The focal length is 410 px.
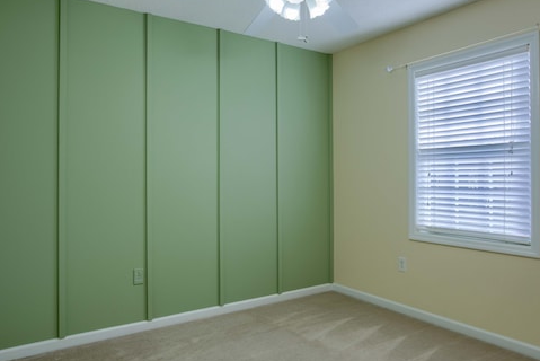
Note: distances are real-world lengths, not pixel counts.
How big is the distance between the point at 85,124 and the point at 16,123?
0.44 m

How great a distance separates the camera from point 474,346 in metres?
2.98

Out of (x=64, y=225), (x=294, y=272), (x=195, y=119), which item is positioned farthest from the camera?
(x=294, y=272)

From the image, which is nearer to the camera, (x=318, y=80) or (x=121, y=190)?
(x=121, y=190)

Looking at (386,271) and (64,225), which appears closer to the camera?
(64,225)

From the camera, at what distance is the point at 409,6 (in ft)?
10.4

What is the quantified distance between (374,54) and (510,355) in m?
2.77

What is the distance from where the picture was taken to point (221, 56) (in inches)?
147

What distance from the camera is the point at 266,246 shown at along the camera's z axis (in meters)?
4.04

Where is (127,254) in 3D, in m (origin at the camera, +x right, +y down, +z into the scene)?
(-1.14, 0.59, 3.25)

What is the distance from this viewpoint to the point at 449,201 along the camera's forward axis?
337 centimetres

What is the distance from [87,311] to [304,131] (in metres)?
2.63

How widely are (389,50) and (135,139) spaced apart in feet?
8.04

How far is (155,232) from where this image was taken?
11.1ft

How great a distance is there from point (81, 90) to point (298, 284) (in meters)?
2.75

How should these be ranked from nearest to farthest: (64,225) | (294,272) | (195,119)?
1. (64,225)
2. (195,119)
3. (294,272)

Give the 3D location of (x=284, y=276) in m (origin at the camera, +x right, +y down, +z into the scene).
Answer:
(0.15, 0.99, 4.17)

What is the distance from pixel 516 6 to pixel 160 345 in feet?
11.6

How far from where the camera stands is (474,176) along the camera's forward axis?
10.4 feet

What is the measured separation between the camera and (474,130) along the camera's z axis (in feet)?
10.3

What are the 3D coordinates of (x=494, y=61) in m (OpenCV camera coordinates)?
(1.67, -0.88, 3.00)

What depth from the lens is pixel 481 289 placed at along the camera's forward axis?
10.2ft

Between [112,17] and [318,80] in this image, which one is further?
[318,80]
